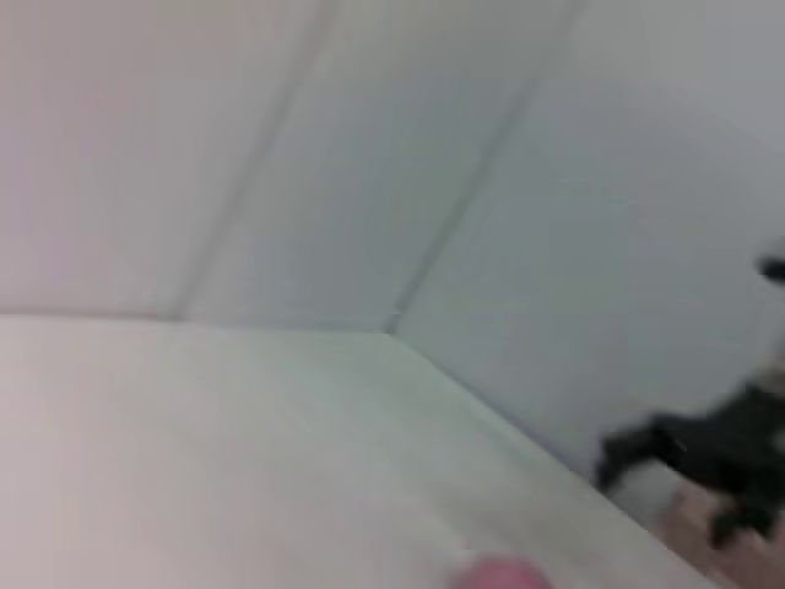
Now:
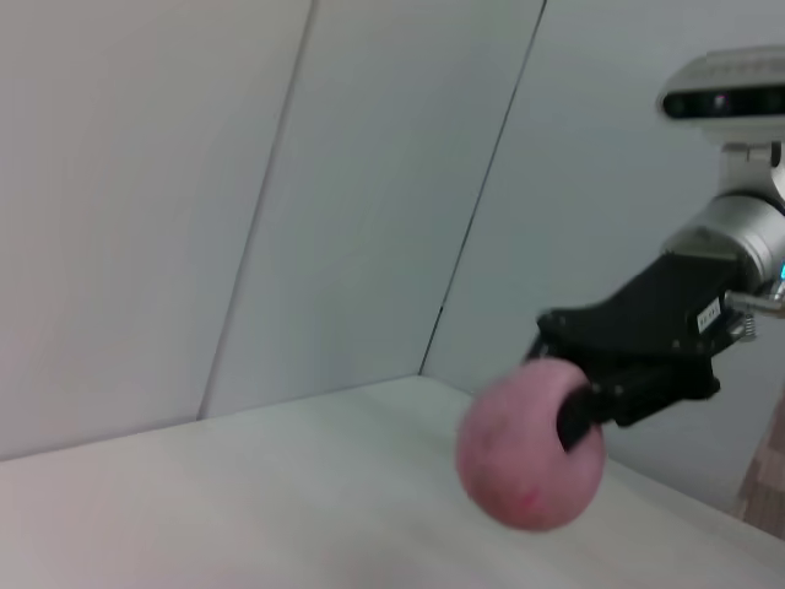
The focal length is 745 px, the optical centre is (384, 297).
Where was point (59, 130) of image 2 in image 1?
out of view
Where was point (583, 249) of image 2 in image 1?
[549, 233]
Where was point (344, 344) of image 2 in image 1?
[304, 269]
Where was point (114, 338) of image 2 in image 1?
[87, 206]
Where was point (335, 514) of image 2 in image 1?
[263, 419]
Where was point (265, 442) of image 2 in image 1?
[210, 341]
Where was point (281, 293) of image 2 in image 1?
[255, 205]
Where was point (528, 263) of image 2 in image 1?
[495, 234]
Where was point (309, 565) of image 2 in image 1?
[230, 456]
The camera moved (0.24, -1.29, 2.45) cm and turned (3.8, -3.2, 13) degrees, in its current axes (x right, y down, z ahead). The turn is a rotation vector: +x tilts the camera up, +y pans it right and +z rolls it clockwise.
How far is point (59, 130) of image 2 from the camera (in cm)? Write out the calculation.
In image 1: out of view, so can't triangulate
Depth by eye ≈ 44.8 cm
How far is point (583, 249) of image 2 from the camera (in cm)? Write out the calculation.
In image 1: (549, 233)
Lens distortion: small
Corrected for the turn = (549, 233) rotated by (-3.8, 3.2, -13) degrees = (579, 241)
Disparity in y = 241 - 249 = -8 px, too small to triangulate
Depth by eye ≈ 96.2 cm
